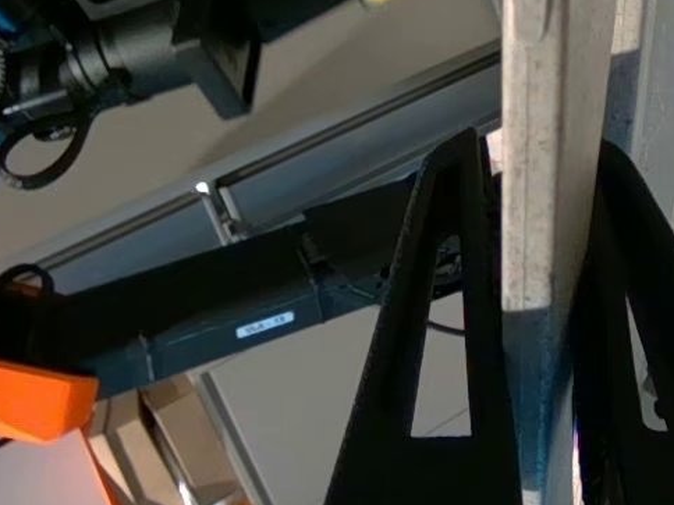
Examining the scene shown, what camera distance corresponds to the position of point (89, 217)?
744 mm

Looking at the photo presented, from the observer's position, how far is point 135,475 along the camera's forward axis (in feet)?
8.01

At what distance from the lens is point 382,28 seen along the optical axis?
76.0 cm

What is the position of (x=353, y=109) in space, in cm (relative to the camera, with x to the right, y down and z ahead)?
(1.5, -12.5, 77.3)

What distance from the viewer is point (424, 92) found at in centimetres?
78.1

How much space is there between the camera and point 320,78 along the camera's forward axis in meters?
0.76

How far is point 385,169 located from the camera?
79.6 cm

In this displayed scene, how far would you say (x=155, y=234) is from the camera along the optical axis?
76.0 centimetres

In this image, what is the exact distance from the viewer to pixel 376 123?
77.7 cm

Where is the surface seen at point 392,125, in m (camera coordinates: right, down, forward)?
(0.049, -0.112, 0.780)

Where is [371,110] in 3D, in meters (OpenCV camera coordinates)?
(0.031, -0.125, 0.776)

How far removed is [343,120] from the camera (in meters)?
0.77
